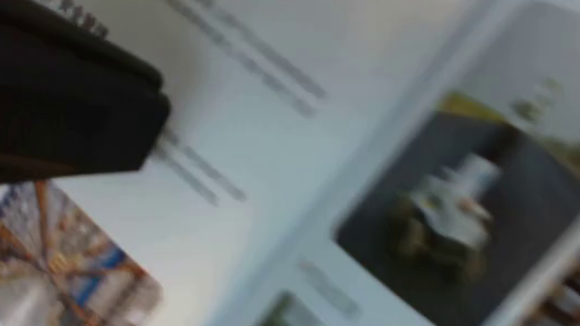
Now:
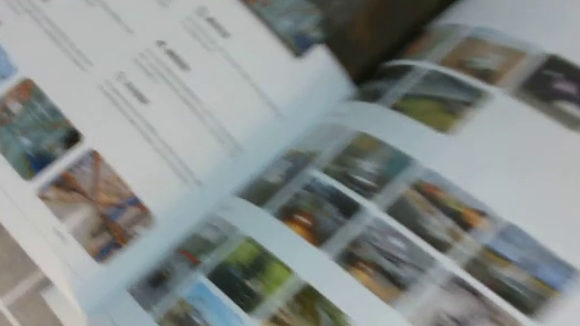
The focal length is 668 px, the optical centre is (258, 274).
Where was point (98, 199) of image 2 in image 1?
[53, 265]
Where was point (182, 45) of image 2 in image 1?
out of view
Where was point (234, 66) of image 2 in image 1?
out of view
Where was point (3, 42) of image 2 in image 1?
out of view
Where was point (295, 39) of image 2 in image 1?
out of view
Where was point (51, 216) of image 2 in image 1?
out of view
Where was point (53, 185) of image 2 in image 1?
out of view
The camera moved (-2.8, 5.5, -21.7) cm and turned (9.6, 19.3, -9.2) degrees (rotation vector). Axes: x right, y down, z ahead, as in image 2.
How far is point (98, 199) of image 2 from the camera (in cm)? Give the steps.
Same point in image 1: (53, 265)
Lens distortion: small
With the camera's turn undone = (53, 265) rotated by (-9.6, -19.3, 9.2) degrees = (-241, 327)
Shift in x = -241 - 98 = -339 px
Pixels from centre = -241 - 258 = -499 px
Depth = (focal length * move right - pixels from centre * move ahead) / shift = (668 * (-2.8) - (-499) * (-21.7)) / (-339) = (-1870.4 - 10828.3) / (-339) = -12698.7 / (-339) = 37.5 cm
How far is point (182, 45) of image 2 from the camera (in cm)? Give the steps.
Same point in image 1: out of view, so can't triangulate
Depth: about 38.4 cm
